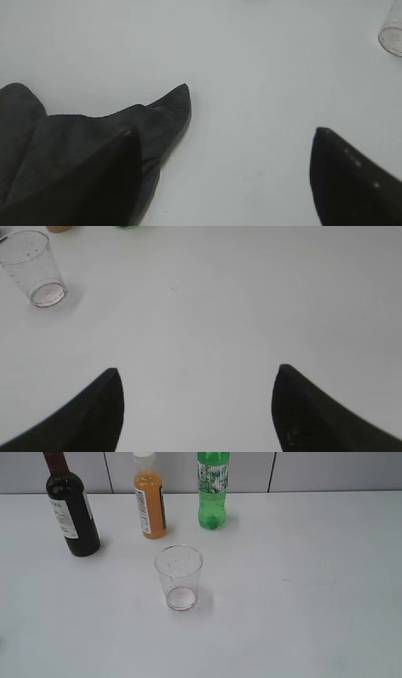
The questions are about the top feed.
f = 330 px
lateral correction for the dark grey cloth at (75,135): 5.1 inches to the left
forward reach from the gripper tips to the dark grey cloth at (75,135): 6.1 inches
